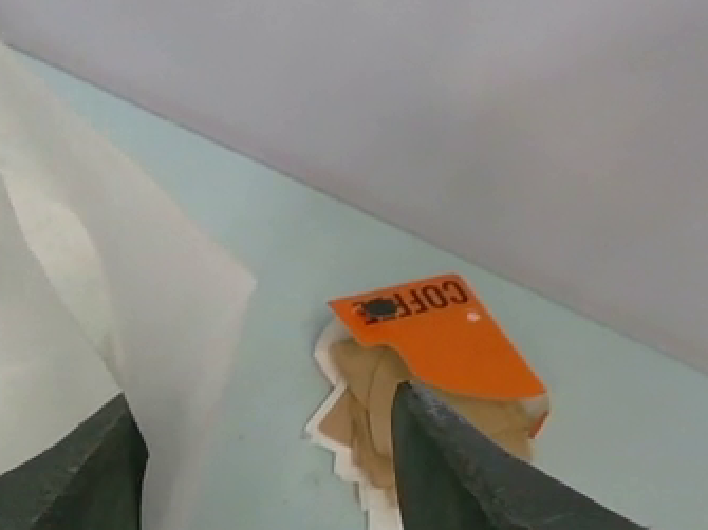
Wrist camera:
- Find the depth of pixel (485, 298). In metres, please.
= 0.752
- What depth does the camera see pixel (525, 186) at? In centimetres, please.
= 71.5
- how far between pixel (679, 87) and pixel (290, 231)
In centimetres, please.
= 34.2
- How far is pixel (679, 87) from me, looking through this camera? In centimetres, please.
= 60.9
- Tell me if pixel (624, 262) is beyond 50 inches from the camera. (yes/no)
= no
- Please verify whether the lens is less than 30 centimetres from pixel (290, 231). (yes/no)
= no
